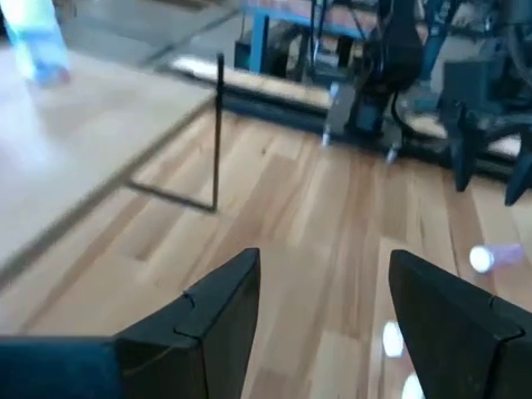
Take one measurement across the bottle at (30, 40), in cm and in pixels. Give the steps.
Actual size: about 3.6 cm
Opposite edges: (13, 46), (60, 32)
Size in the image = sqrt((60 - 13)^2 + (46 - 32)^2) = 49 px
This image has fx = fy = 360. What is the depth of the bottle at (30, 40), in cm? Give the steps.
Distance = focal length * actual size / size in the image = 360 * 3.6 / 49 = 26.4 cm
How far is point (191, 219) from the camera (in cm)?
39.7
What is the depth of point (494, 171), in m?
0.559
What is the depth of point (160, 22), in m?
3.572
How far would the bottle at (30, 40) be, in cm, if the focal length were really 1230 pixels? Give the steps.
Distance = focal length * actual size / size in the image = 1230 * 3.6 / 49 = 90.4 cm
